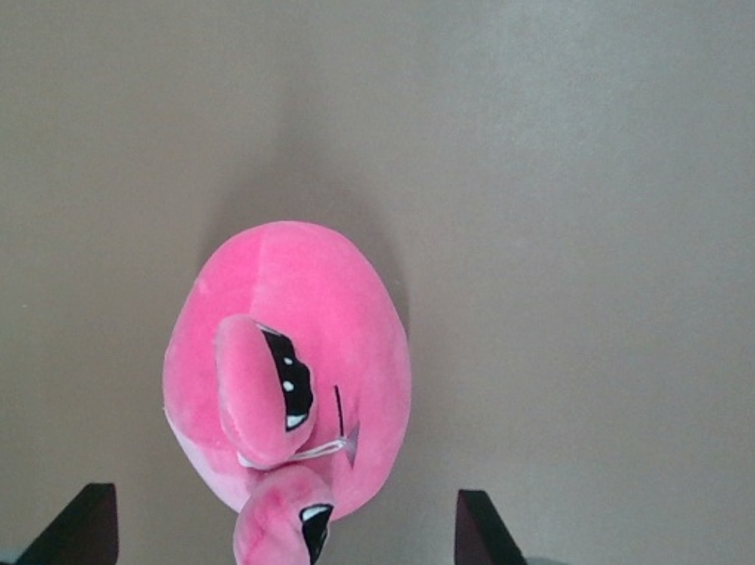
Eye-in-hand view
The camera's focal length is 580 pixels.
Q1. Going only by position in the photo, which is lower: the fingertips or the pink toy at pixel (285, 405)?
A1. The fingertips.

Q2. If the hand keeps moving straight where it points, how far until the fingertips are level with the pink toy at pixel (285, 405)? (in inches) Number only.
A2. 3.0

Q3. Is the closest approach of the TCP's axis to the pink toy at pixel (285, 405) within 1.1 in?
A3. Yes.

